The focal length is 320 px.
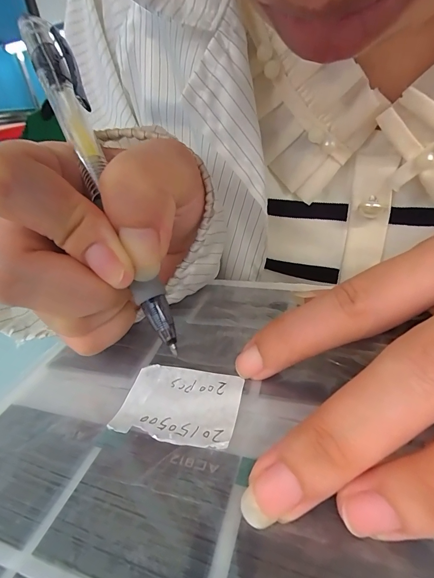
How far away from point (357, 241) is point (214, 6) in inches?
5.32

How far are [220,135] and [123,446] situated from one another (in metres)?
0.141

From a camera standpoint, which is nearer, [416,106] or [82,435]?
[82,435]

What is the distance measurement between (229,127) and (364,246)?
0.099 m

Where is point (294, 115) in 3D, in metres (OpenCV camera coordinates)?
(0.040, -0.090, 0.168)

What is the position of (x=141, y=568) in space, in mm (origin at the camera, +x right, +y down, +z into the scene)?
(-17, 63, 72)

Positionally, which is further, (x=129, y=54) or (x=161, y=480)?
(x=129, y=54)

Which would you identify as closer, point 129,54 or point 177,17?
point 177,17

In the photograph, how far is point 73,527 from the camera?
0.080 meters

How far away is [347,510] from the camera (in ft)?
0.234

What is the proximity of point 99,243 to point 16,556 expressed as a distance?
0.082 meters

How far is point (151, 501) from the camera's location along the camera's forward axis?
0.083 m

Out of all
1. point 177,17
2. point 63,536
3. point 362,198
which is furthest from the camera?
point 362,198

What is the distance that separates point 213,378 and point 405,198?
0.459 ft

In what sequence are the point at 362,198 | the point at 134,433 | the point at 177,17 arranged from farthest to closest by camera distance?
the point at 362,198, the point at 177,17, the point at 134,433

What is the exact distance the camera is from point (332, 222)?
0.194m

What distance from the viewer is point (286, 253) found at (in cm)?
20.4

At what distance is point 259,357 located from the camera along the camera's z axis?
0.362 feet

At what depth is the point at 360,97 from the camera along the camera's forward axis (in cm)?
15.5

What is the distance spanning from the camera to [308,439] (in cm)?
7.4

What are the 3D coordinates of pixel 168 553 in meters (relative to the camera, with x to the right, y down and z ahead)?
(-0.011, 0.061, 0.074)

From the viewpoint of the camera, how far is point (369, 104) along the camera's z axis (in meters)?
0.154

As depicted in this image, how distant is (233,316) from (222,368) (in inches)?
1.31
